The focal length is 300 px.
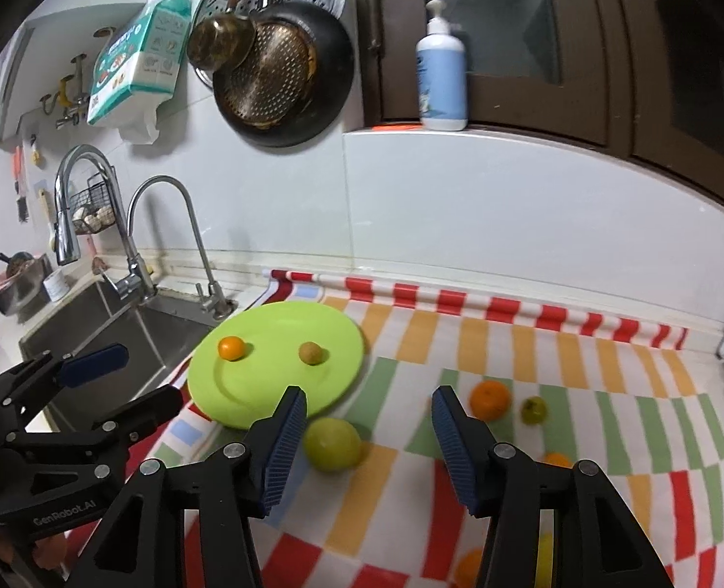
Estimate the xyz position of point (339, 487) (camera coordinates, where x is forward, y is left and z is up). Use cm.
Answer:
(21.7, 2.0, -16.3)

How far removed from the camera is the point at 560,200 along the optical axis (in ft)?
0.999

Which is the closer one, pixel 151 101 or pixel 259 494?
pixel 259 494

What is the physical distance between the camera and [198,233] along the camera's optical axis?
0.414 metres

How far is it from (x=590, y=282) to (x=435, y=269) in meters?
0.232

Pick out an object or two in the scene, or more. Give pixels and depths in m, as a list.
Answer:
- yellow-green fruit [333,445]: 0.218 m
- small orange fruit [231,348]: 0.345 m
- small tan fruit [311,353]: 0.333 m
- lime-green plate [267,391]: 0.313 m

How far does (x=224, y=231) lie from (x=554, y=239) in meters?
0.547

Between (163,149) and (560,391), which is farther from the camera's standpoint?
(163,149)

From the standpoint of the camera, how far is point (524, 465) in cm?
6.2

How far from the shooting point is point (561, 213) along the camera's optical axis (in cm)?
31.2

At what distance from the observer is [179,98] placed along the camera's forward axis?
0.394m

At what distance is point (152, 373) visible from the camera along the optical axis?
0.375 meters

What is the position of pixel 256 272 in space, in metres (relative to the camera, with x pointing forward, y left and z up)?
(0.526, 0.192, 0.040)

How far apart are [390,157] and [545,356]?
32.2cm

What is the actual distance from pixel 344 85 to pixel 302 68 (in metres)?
0.058

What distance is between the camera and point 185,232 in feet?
1.848

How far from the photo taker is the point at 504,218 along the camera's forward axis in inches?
13.65

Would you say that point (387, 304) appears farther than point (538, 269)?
Yes
